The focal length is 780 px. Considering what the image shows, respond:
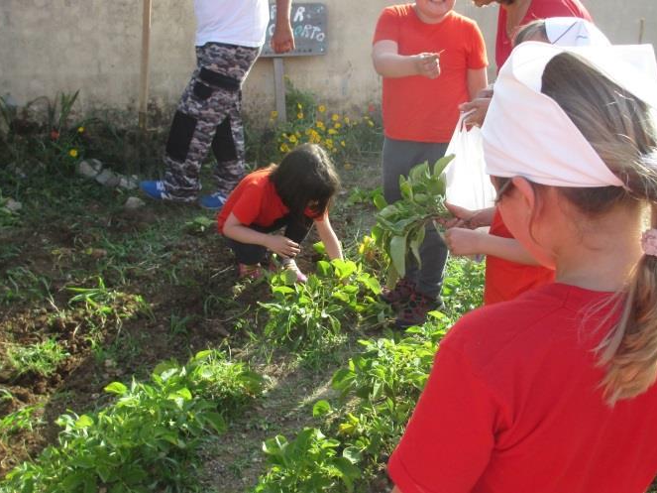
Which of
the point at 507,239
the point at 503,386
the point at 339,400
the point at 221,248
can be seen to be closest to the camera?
the point at 503,386

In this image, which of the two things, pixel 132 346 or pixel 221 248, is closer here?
pixel 132 346

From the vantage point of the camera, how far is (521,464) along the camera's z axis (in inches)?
52.0

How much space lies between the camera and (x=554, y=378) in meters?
1.26

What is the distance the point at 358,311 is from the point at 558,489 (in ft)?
8.83

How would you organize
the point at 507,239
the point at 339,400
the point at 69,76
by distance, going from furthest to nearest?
the point at 69,76, the point at 339,400, the point at 507,239

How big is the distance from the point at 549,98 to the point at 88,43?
5.26 m

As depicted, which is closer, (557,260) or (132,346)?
(557,260)

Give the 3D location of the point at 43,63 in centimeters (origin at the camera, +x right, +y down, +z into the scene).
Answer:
(-212, -135, 580)

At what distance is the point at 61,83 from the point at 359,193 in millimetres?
2410

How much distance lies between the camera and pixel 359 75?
6.63 m

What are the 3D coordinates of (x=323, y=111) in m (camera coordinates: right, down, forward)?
(-0.04, -1.12, 6.52)

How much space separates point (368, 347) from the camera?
124 inches

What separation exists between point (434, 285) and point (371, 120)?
3109 millimetres

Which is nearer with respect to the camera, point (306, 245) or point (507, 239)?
point (507, 239)

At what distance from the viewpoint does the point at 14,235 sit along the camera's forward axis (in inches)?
184

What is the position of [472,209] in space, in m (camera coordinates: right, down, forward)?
(0.48, -0.12, 2.63)

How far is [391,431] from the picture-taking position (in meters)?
2.80

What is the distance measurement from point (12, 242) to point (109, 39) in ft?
6.69

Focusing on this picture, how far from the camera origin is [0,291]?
13.3 feet

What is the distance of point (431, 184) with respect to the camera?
2729 mm

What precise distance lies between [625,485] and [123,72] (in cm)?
532

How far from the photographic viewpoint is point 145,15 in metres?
5.53
